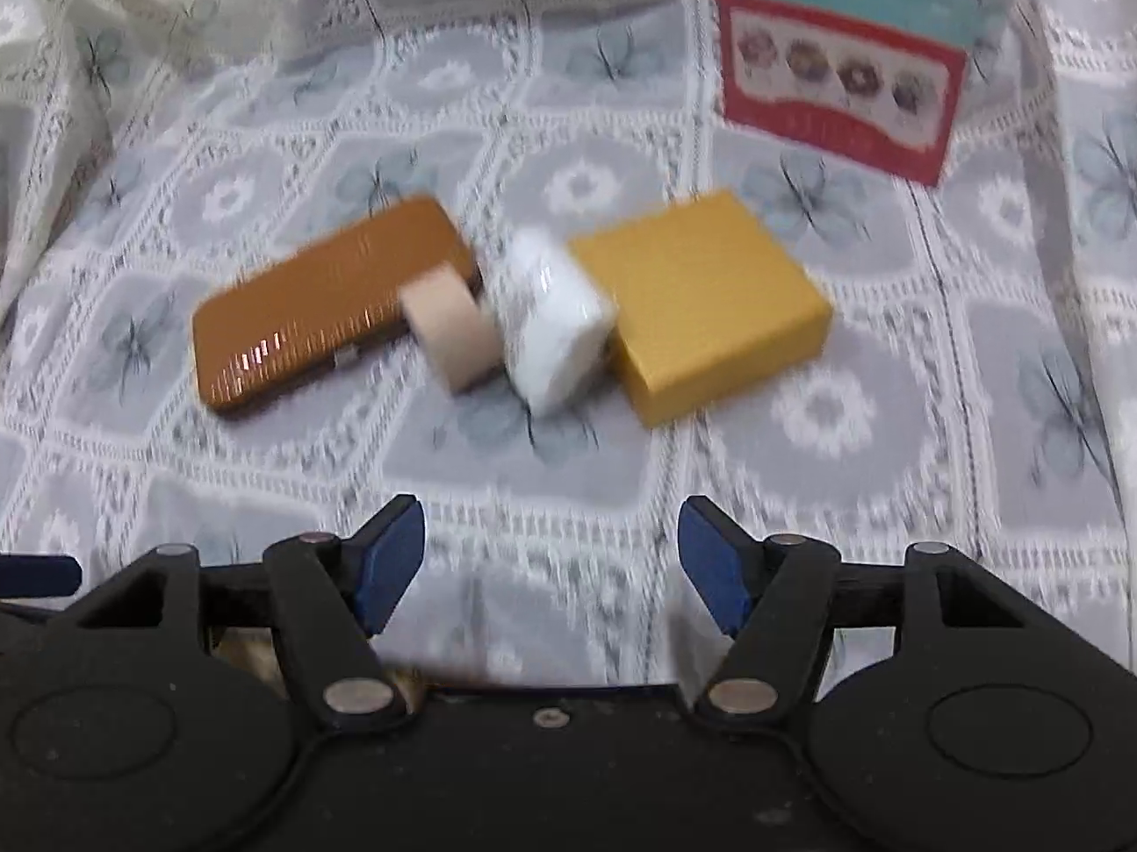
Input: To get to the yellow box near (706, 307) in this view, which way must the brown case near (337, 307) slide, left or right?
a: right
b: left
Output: a
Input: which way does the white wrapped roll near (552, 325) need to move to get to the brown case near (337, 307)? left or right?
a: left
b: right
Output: a
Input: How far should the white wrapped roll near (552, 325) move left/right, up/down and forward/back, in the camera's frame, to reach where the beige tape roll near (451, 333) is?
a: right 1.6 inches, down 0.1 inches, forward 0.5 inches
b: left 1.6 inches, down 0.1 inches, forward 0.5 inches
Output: b
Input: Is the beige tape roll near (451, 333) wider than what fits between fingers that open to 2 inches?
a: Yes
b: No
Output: b
